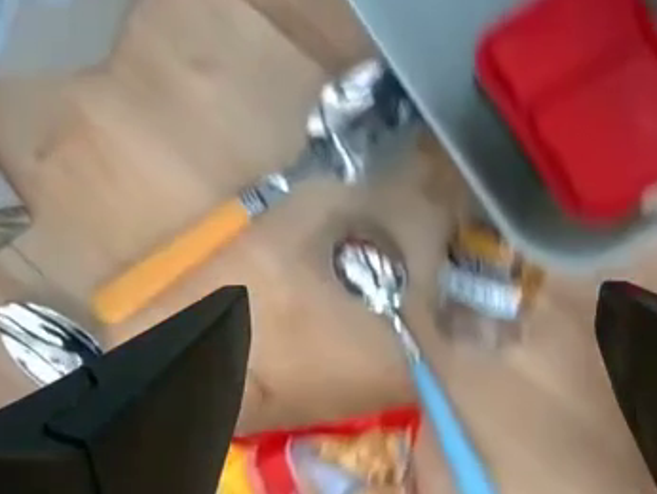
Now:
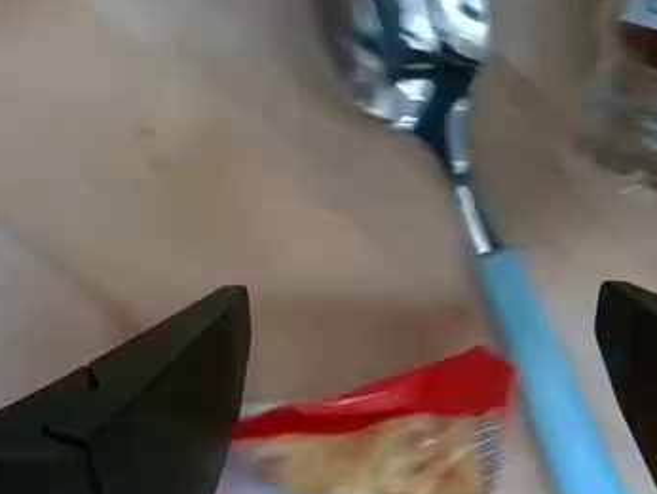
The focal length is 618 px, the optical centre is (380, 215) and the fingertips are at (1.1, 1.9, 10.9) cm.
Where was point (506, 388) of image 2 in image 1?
[418, 421]
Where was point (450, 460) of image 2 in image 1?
[389, 450]
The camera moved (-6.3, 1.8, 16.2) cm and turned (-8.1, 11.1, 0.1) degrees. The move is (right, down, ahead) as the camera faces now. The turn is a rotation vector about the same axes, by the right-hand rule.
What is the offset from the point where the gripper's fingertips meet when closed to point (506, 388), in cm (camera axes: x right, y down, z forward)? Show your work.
Same point in image 1: (418, 421)
Lens distortion: small
With the camera's turn undone = (418, 421) rotated by (8.1, -11.1, -0.1) degrees = (299, 329)
Parallax in x = 299 - 506 = -207 px
Pixels from centre = 299 - 380 = -81 px
Depth = (focal length * move right - pixels from centre * move ahead) / parallax = (618 * (-6.3) - (-81) * 16.2) / (-207) = (-3893.4 - (-1312.2)) / (-207) = -2581.2 / (-207) = 12.5 cm
Right of the camera = (x - centre x) * depth / focal length = (506 - 380) * 12.5 / 618 = 2.5 cm
Down from the camera = (y - centre y) * depth / focal length = (388 - 215) * 12.5 / 618 = 3.5 cm
Offset = (right, down, depth) - fingertips = (2.5, 3.5, 12.5) - (1.1, 1.9, 10.9) = (1.4, 1.6, 1.6) cm
If I closed now, would that point be between the fingertips? no
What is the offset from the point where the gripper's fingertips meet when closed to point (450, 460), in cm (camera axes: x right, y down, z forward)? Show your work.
Same point in image 1: (389, 450)
Lens distortion: small
With the camera's turn undone = (389, 450) rotated by (8.1, -11.1, -0.1) degrees = (270, 357)
Parallax in x = 270 - 450 = -180 px
Pixels from centre = 270 - 380 = -110 px
Depth = (focal length * move right - pixels from centre * move ahead) / parallax = (618 * (-6.3) - (-110) * 16.2) / (-180) = (-3893.4 - (-1782)) / (-180) = -2111.4 / (-180) = 11.7 cm
Right of the camera = (x - centre x) * depth / focal length = (450 - 380) * 11.7 / 618 = 1.3 cm
Down from the camera = (y - centre y) * depth / focal length = (460 - 215) * 11.7 / 618 = 4.6 cm
Offset = (right, down, depth) - fingertips = (1.3, 4.6, 11.7) - (1.1, 1.9, 10.9) = (0.2, 2.7, 0.8) cm
If I closed now, would that point be between the fingertips? no
